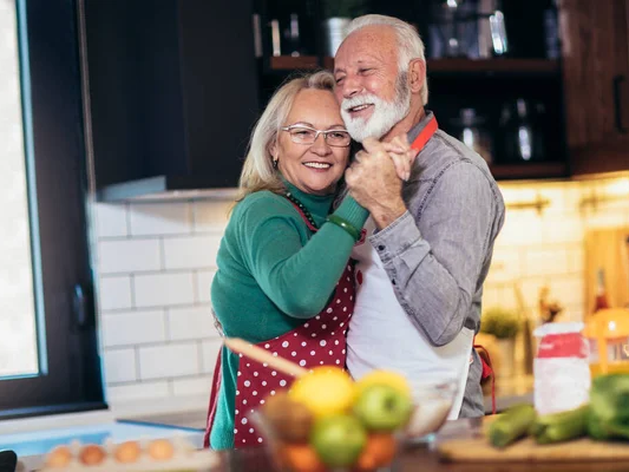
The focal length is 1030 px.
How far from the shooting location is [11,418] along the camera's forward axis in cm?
328

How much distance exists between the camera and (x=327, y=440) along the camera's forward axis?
123 centimetres

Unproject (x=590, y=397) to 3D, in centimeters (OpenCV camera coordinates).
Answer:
(41, 24, 153)

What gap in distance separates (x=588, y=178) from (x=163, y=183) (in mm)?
1797

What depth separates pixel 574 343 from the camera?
1.69 metres

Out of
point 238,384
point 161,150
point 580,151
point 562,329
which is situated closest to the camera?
point 562,329

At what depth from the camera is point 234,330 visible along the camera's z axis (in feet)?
7.13

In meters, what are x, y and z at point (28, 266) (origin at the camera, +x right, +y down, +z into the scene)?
(-0.95, 0.10, 3.46)

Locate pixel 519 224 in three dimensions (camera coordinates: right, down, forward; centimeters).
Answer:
(84, -5, 423)

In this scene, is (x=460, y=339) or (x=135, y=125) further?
(x=135, y=125)

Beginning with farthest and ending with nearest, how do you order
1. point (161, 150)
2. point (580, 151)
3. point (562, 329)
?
point (580, 151) → point (161, 150) → point (562, 329)

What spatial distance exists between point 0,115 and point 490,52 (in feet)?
5.88

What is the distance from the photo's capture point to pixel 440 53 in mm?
3773

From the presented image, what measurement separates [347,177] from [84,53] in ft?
5.90

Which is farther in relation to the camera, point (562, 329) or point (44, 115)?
point (44, 115)

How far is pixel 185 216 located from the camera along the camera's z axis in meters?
3.58

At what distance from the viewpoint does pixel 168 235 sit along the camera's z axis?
3551mm

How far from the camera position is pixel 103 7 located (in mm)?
3486

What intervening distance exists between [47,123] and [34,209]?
0.96 feet

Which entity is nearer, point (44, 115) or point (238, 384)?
point (238, 384)

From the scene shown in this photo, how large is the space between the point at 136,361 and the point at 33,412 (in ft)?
1.22

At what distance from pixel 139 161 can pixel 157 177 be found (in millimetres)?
441

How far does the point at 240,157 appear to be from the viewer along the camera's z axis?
3097 mm
